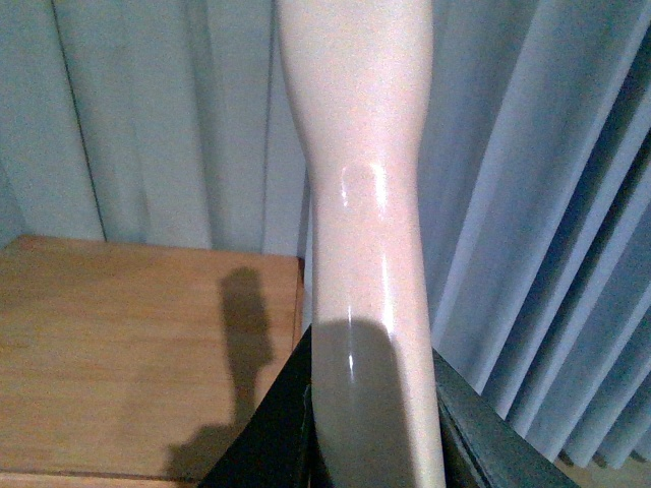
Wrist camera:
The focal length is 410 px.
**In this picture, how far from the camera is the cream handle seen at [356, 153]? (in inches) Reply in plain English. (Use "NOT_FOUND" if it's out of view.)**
The camera sees the cream handle seen at [356, 153] at a depth of 3.3 inches.

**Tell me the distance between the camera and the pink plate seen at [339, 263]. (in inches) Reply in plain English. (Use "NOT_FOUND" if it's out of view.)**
NOT_FOUND

